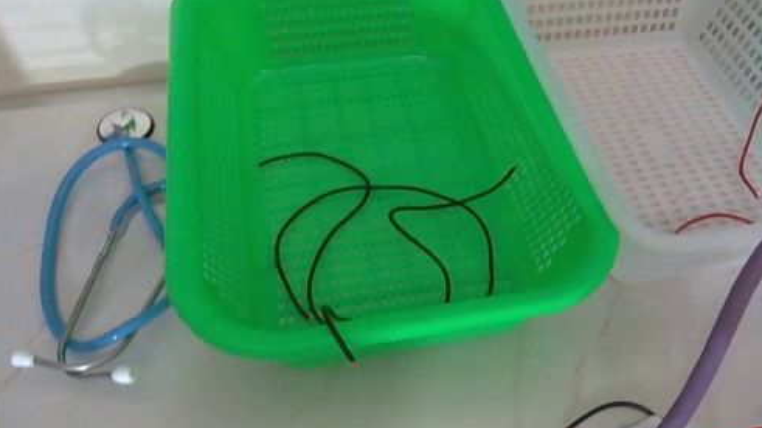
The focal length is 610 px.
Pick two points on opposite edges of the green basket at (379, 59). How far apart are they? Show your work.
Physical span ≈ 25.6 cm
Opposite edges: (168, 180), (556, 119)
Span in the image = √((556 - 168)² + (180 - 119)²) = 393 px
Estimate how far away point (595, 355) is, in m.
0.428
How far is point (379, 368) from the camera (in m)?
0.413
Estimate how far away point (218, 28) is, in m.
0.502
